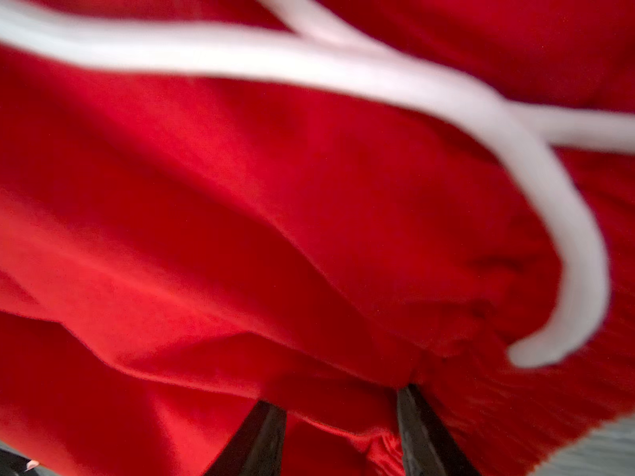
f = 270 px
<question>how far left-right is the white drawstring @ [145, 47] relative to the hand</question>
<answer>35 millimetres to the left.</answer>
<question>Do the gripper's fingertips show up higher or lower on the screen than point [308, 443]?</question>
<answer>Higher.</answer>
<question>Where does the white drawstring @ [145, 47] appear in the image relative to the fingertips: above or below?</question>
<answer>Above.</answer>
